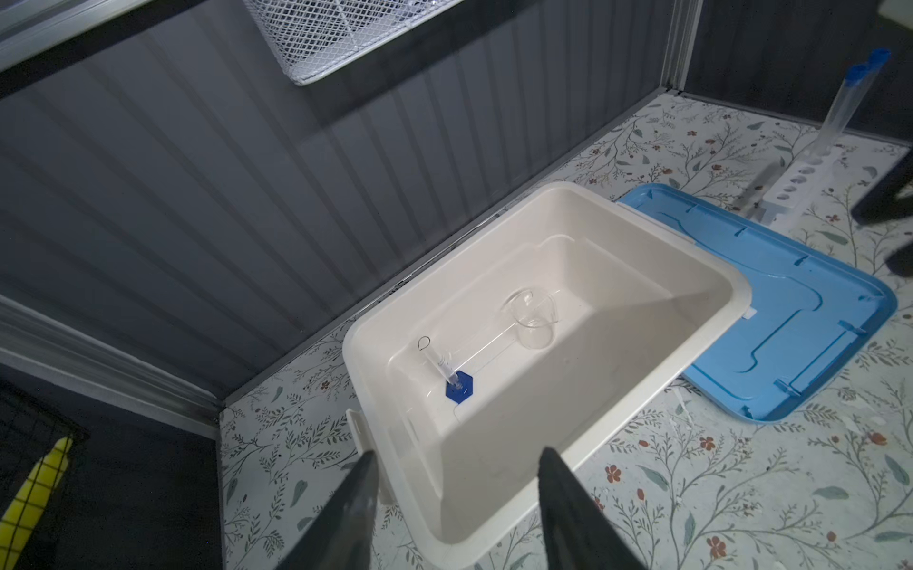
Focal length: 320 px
> In the wrist camera image, does the white tub @ <651, 298> need to be moved right or left to be at the blue lid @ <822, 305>?
[A] right
[B] left
A
> is a 3 centimetres opening between the fingers wide enough for the small plastic cup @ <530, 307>?
[A] No
[B] Yes
A
> If the robot picked up the small plastic cup, which horizontal direction would it need to carry it to reach the blue lid?
[A] right
[B] left
A
